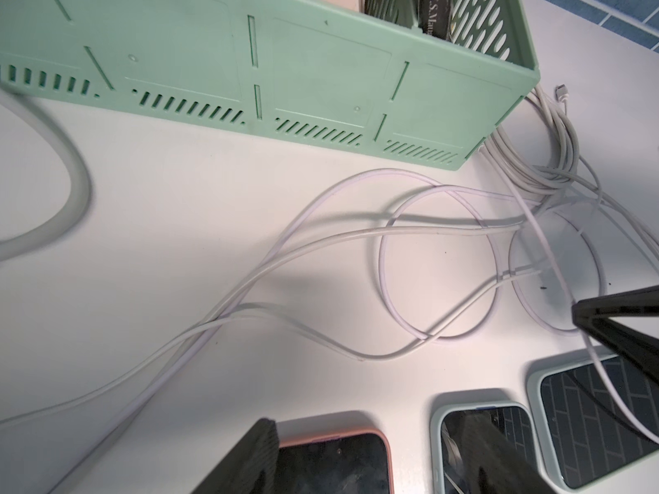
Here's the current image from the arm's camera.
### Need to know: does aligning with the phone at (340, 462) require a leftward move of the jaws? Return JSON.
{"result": true}

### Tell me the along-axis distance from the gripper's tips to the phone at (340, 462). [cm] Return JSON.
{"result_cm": 2.6}

